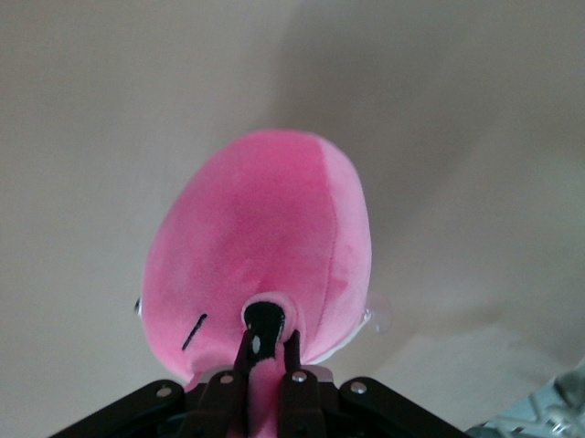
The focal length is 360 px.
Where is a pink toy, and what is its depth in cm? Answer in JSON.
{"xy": [267, 227], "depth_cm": 17.5}
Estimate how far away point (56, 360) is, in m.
0.682
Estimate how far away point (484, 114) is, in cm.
42.7
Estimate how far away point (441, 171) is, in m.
0.468
